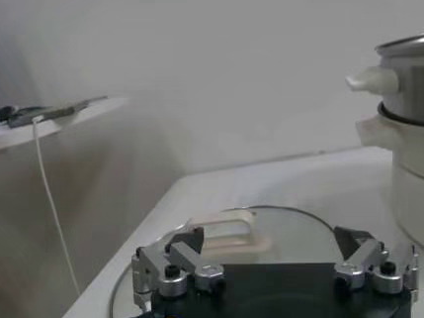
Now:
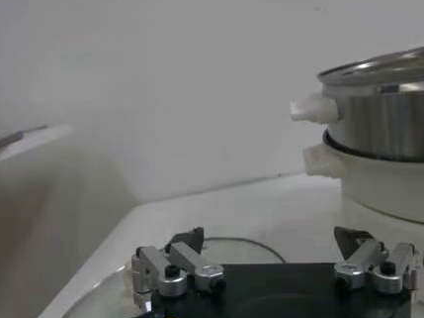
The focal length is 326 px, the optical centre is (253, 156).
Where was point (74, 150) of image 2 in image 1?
[130, 122]
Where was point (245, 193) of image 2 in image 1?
[290, 168]
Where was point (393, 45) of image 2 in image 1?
out of view
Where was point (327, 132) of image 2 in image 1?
[382, 104]
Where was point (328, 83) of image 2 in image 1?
[389, 55]
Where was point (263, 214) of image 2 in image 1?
[308, 188]
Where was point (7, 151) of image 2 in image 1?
[77, 117]
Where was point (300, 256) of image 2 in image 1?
[347, 226]
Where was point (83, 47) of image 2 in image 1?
[140, 24]
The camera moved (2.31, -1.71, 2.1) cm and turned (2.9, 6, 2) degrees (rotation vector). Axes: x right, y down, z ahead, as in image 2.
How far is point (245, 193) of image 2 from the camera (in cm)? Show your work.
Match in image 1: (290, 168)
Lens distortion: small
Without the rotation = (290, 168) rotated by (-2.9, -6, -2) degrees = (256, 184)
Parallax in x = 256 − 245 = 11 px
Pixels from centre = 256 − 253 = 3 px
Depth = (focal length × move right − pixels from centre × move ahead) ÷ parallax = (326 × 2.31 − 3 × 2.1) ÷ 11 = (753.06 − 6.3) ÷ 11 = 746.76 ÷ 11 = 67.9 cm
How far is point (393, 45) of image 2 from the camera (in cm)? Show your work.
Match in image 1: out of view, so can't triangulate
Depth ≈ 64.6 cm
